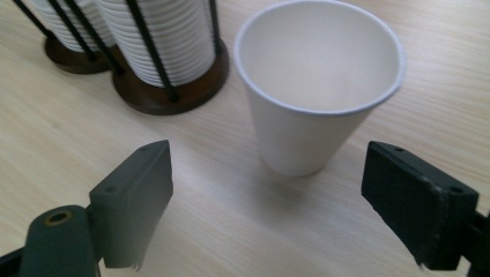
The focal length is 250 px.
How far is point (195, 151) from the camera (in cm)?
19.0
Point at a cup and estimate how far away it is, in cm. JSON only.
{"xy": [346, 65], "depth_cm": 13.9}
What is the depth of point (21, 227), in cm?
16.9
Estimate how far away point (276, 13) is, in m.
0.12
